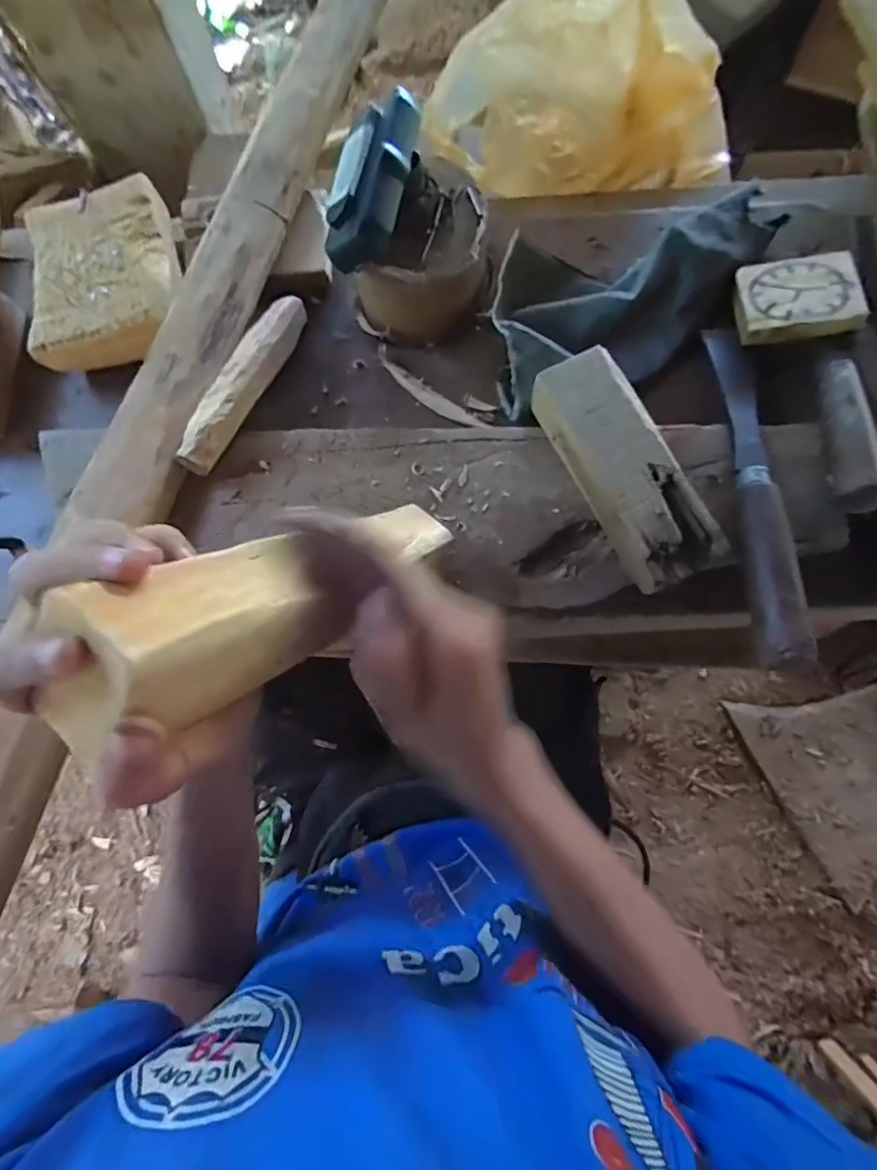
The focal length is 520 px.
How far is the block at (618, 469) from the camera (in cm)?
33.9
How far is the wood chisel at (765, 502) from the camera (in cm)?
34.5
